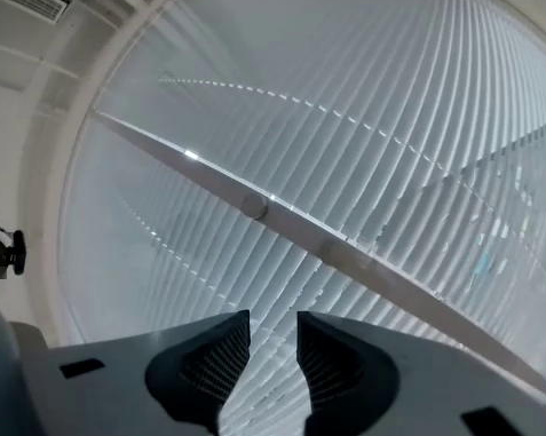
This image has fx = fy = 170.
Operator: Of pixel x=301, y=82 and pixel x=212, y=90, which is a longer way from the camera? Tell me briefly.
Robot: Pixel x=212, y=90, by depth.
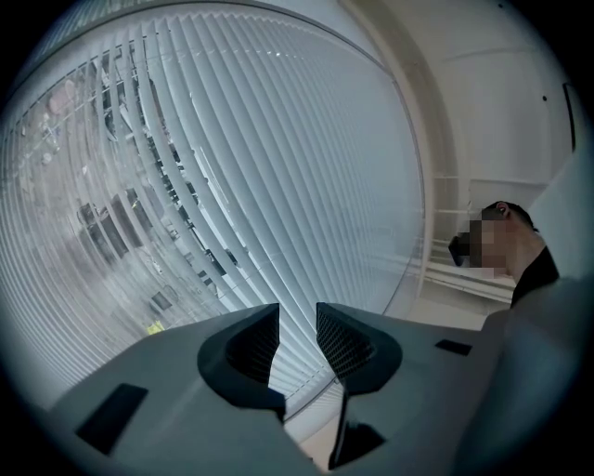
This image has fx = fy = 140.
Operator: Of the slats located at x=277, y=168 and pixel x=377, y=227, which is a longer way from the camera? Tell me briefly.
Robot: Pixel x=377, y=227, by depth.
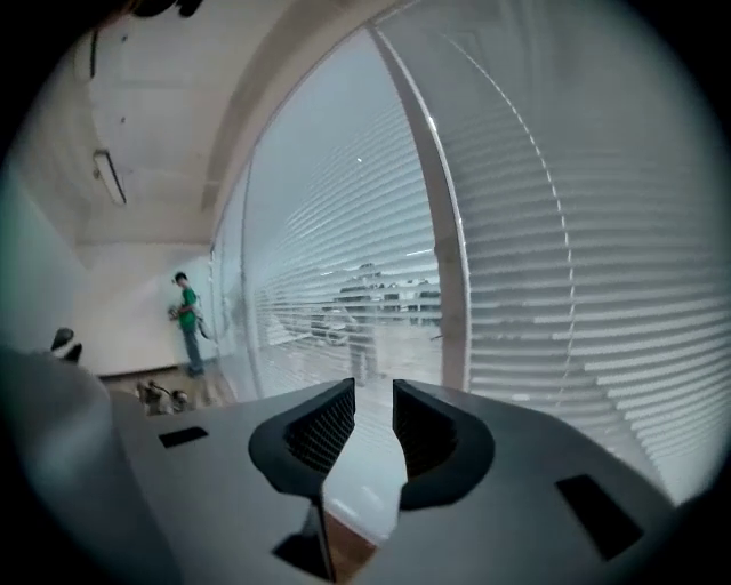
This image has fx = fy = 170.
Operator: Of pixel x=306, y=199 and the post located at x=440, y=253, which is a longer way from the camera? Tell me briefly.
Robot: Pixel x=306, y=199, by depth.
